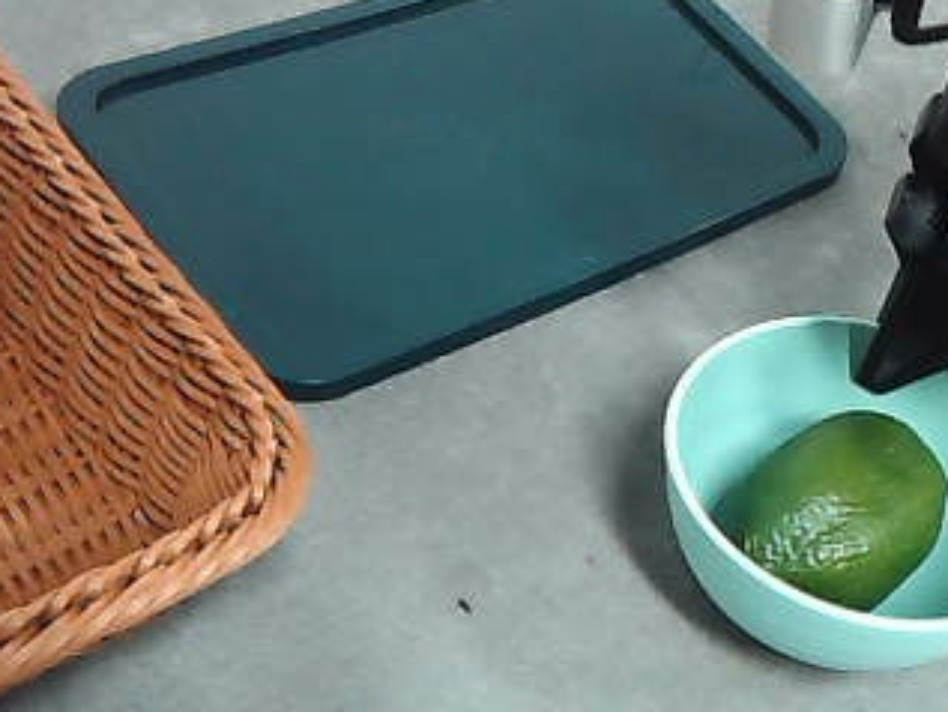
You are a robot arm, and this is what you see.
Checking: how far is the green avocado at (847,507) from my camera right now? 38.7 cm
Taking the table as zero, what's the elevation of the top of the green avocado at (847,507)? 5.5 cm
